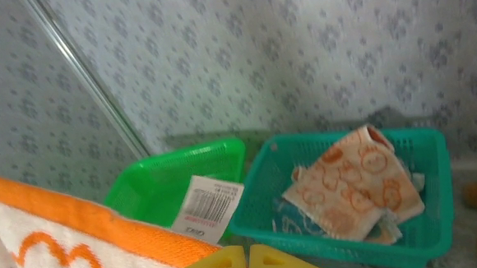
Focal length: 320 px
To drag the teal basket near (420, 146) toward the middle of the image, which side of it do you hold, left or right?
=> left
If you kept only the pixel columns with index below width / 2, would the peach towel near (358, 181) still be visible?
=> no
